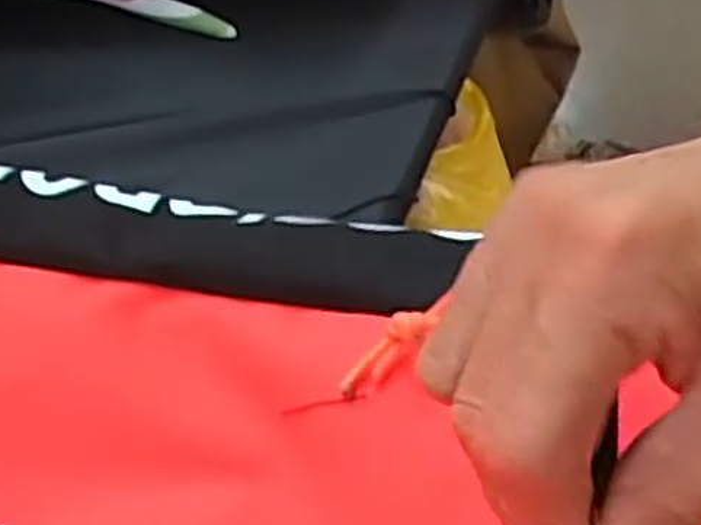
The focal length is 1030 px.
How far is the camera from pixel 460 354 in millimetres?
229

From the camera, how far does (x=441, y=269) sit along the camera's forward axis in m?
0.340

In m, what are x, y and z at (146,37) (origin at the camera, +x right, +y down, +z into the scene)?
(-0.114, -0.126, 0.576)

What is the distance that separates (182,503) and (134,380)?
0.044m

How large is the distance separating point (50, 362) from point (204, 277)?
5.9 centimetres

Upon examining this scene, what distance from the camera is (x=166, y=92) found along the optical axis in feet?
1.700

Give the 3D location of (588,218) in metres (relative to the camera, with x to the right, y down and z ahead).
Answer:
(0.045, -0.008, 0.196)

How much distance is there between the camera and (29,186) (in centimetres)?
39.5

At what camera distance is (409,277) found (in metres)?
0.345

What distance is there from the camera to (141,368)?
0.339 meters

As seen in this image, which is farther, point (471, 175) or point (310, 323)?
point (471, 175)

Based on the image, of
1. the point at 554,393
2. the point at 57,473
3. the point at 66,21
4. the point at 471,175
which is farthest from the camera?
the point at 471,175

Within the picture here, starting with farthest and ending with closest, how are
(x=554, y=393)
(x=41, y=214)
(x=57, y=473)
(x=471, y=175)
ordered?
(x=471, y=175), (x=41, y=214), (x=57, y=473), (x=554, y=393)

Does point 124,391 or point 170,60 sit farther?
point 170,60

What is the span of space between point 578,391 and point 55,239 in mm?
239

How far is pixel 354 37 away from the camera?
1.869ft

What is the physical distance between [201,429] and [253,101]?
22.0cm

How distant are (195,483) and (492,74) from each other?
35.77 inches

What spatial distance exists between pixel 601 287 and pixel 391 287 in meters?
0.158

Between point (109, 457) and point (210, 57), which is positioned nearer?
point (109, 457)

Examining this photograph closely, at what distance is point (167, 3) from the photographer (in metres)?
0.572

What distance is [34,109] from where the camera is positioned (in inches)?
20.69

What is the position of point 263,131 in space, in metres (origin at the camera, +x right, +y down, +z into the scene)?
(-0.041, -0.062, 0.490)
